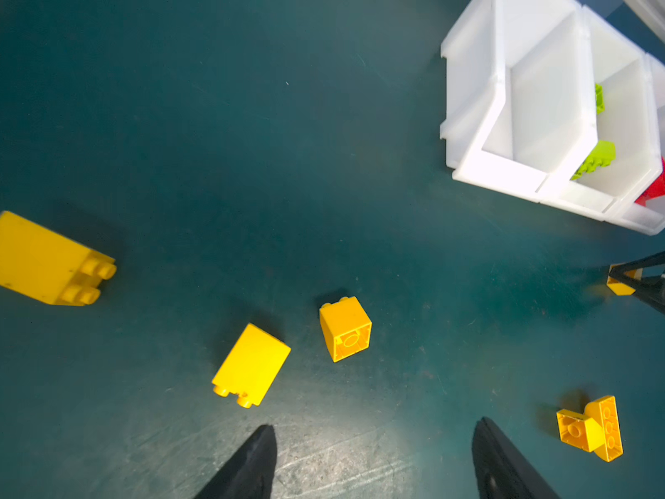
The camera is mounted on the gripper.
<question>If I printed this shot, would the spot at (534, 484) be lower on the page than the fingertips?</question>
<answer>Yes.</answer>
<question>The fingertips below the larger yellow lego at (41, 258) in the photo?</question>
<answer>Yes.</answer>
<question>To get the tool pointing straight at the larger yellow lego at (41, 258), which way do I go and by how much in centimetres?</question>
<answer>17.0cm to the left, 2.4cm up.</answer>
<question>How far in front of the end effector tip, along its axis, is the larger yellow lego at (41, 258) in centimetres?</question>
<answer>About 6.5cm.</answer>
